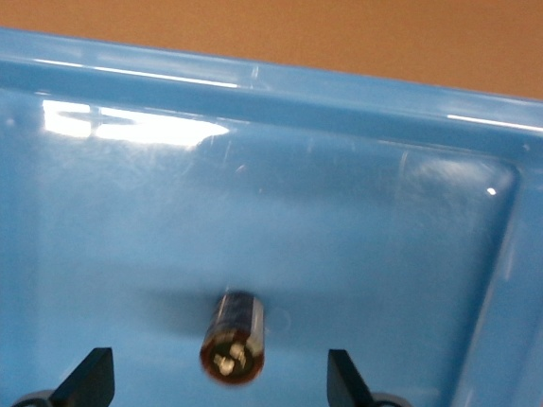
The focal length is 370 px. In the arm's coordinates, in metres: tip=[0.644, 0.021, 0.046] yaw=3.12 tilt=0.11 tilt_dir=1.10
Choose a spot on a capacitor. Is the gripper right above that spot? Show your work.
Capacitor: pixel (234, 336)
Where the gripper would land: (220, 368)
Error right in the picture ≈ 0.007 m
Error up in the picture ≈ 0.015 m
Picture right, in the arm's axes = (cos(yaw), sin(yaw)) = (cos(3.12), sin(3.12)) = (-1.000, 0.022)
Picture up, in the arm's axes = (-sin(yaw), cos(yaw)) = (-0.022, -1.000)
Move = error right × picture right + error up × picture up = 0.007 × (-1.000, 0.022) + 0.015 × (-0.022, -1.000) = (-0.007, -0.015) m
Target = tip + move = (0.644, 0.021) + (-0.007, -0.015) = (0.637, 0.006) m
Distance to move = √((-0.007)² + (-0.015)²) = 0.017 m
Lined up (within 0.02 m)? 0.017 < 0.02, so yes
